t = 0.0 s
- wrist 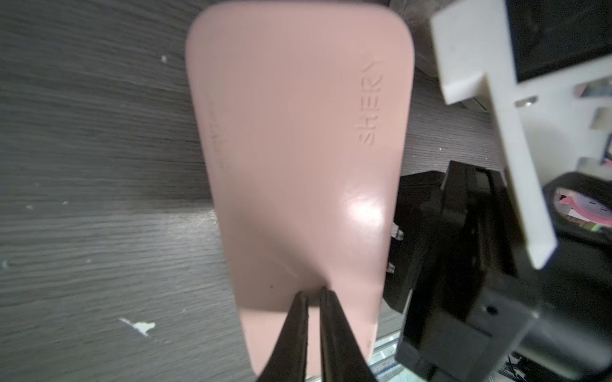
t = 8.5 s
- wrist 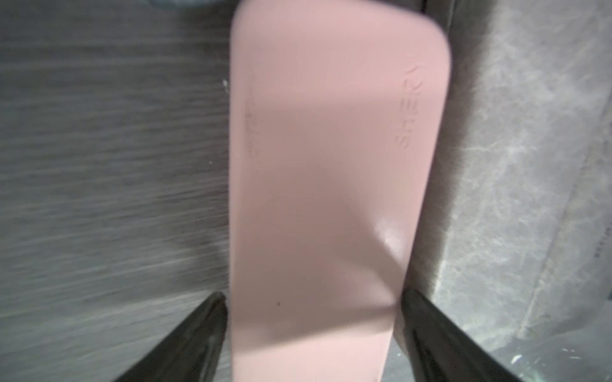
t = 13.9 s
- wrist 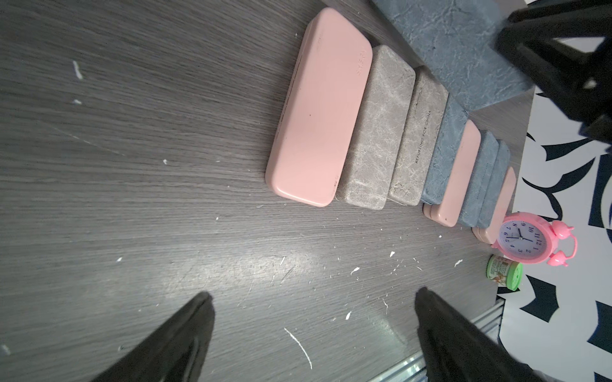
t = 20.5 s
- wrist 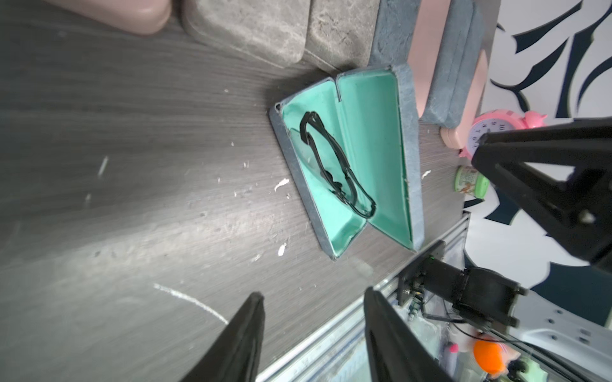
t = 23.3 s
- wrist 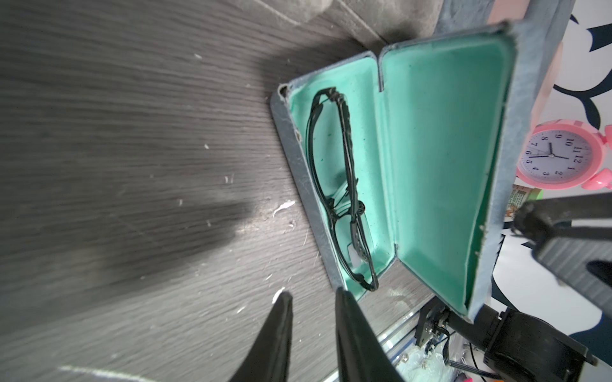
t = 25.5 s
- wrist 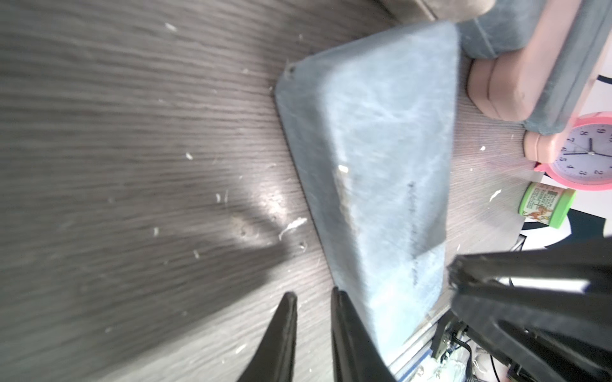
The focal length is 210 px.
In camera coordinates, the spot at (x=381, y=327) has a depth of 105 millimetres.
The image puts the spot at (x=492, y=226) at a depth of 319 millimetres.
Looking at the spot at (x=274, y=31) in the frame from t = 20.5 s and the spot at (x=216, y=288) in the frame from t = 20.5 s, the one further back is the spot at (x=216, y=288) in the frame from t = 20.5 s.
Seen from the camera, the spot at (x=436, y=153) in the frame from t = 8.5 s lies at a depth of 77 millimetres.
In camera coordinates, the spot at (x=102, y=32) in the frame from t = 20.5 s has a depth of 103 millimetres.
